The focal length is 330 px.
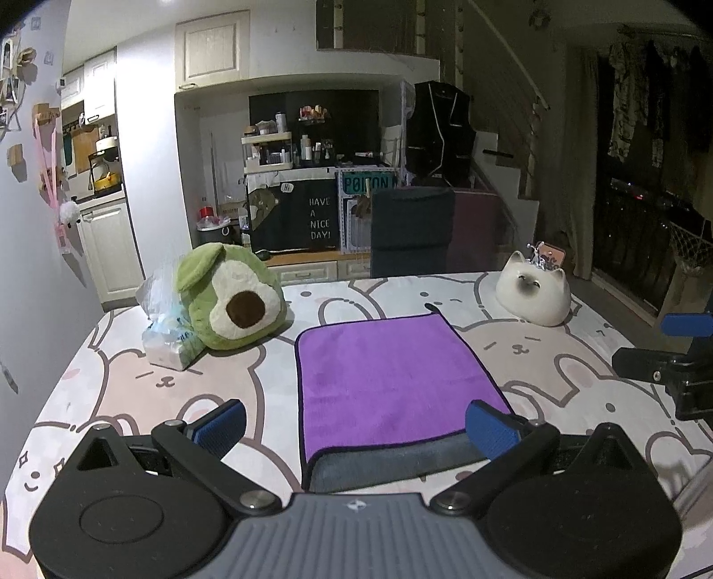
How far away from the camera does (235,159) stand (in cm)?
215.6

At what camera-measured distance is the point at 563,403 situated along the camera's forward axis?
43.1 cm

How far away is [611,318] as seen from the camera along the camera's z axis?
77.48 inches

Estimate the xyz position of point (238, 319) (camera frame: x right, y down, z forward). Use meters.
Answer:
(-0.192, -0.009, 0.526)

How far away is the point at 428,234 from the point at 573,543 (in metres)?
1.443

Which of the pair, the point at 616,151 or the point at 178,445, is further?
the point at 616,151

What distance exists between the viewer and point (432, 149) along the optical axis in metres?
1.877

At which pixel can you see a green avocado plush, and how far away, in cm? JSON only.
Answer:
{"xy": [229, 298], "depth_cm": 52.1}

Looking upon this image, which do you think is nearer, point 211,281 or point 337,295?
point 211,281

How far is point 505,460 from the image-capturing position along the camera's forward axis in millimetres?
73

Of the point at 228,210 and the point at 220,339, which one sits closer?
the point at 220,339

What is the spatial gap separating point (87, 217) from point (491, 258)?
2964mm

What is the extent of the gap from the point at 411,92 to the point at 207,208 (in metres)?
1.594

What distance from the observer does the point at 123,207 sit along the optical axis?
5.768 feet

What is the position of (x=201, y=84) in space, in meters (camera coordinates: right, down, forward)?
(-0.918, -1.435, 1.438)

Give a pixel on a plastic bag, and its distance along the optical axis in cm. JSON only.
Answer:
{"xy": [166, 329], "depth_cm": 48.1}

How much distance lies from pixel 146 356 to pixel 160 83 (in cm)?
191.6

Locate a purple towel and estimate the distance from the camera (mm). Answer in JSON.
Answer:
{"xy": [392, 379], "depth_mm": 488}

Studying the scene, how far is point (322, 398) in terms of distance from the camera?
453 mm

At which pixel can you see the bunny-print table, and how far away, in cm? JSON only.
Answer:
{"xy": [133, 392], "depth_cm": 45.2}

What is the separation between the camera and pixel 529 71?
184.4 cm
